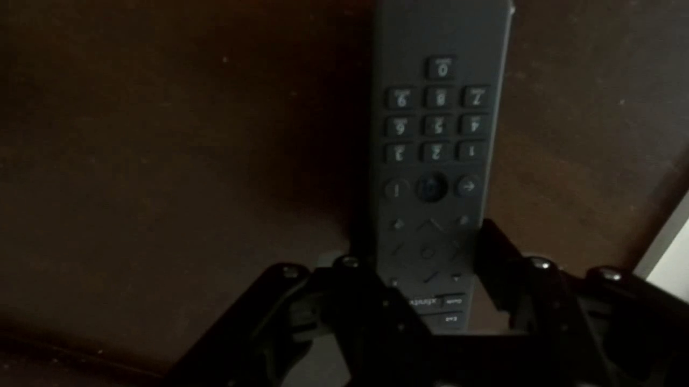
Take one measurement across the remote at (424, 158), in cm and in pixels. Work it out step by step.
Actual size ≈ 4.4 cm
Opposite edges: (369, 150), (489, 168)
Apparent size = √((489 - 369)² + (168 - 150)²) = 121 px
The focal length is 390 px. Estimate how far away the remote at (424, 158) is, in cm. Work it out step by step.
Distance = focal length × actual size / apparent size = 390 × 4.4 / 121 = 14.2 cm
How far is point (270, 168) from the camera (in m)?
0.162
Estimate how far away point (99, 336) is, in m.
0.177
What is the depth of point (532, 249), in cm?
19.2
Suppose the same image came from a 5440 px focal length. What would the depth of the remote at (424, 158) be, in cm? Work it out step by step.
Distance = focal length × actual size / apparent size = 5440 × 4.4 / 121 = 197.8 cm
